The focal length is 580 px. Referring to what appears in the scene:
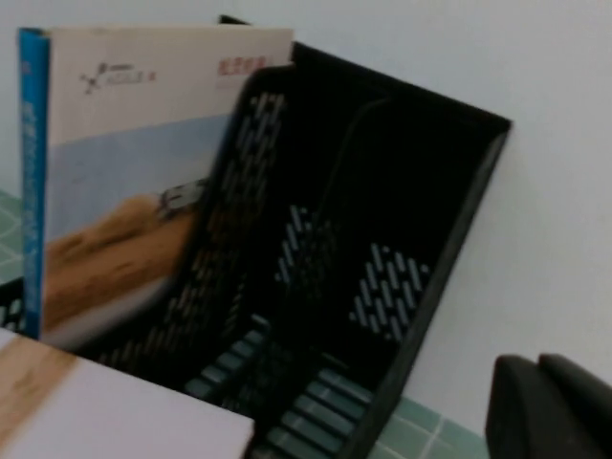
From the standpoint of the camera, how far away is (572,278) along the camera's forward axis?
41.5 centimetres

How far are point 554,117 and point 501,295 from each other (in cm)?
13.8

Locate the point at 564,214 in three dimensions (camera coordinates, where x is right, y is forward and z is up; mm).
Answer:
(185, 405, 15)

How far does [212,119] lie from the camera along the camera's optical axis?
0.403 metres

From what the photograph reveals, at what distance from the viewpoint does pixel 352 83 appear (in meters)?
0.449

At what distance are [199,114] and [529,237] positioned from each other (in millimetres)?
251

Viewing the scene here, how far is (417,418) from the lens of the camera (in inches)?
19.08

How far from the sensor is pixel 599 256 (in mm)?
401

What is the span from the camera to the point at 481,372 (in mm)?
473

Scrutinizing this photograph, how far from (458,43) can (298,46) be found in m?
0.124

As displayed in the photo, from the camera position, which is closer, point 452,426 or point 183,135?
point 183,135

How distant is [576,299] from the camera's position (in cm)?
41.7

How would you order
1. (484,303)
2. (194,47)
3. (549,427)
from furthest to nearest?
(484,303)
(194,47)
(549,427)

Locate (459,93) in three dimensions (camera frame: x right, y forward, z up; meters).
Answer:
(0.115, 0.417, 0.103)

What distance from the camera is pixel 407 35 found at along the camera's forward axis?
1.392ft

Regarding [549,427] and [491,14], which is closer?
[549,427]

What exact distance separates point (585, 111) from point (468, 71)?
8.2 cm

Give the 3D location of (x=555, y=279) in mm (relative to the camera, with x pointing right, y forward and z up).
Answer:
(185, 421, -31)

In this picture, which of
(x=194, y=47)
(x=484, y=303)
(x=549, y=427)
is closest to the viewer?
(x=549, y=427)

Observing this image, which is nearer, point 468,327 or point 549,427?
point 549,427

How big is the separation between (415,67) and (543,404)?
372 millimetres

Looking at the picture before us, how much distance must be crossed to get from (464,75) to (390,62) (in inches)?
2.22

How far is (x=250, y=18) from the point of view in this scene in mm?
486
